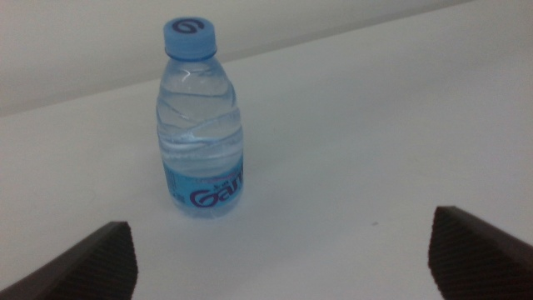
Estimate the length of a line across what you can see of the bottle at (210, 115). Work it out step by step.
Physical size ≈ 6.3 cm
Endpoints: (158, 123), (239, 112)
Size in the image = √((239 - 158)² + (123 - 112)²) = 82 px
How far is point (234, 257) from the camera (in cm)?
31.7
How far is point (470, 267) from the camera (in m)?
0.098
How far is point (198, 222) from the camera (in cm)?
34.0
